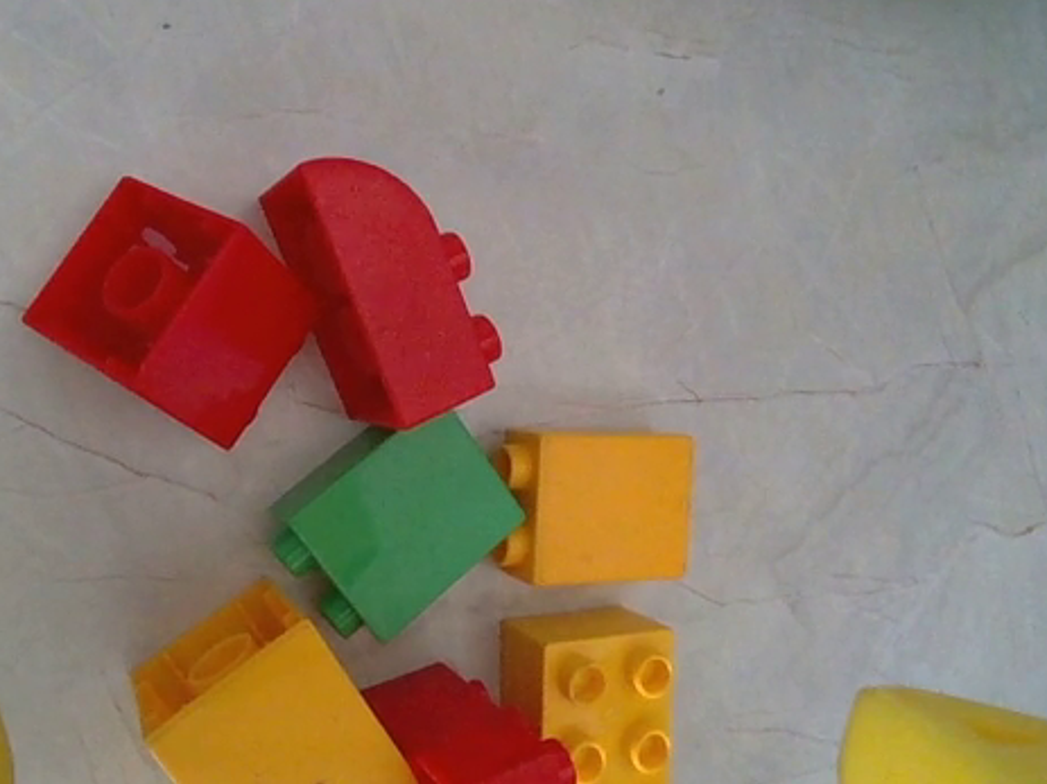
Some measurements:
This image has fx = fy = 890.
1. Counting pixel columns from the left edge, does the red lego at pixel 170,299 sit in a higher-numbered column than the orange-yellow brick at pixel 589,676?
no
2. To stop the green brick at pixel 401,511 from being pushed sideways into the red lego at pixel 170,299, which side of the green brick at pixel 401,511 should a stopper go on, left or right, as the camera sees it?
left
3. In this photo, which edge of the orange-yellow brick at pixel 589,676 faces toward the green brick at pixel 401,511: right or left?
left
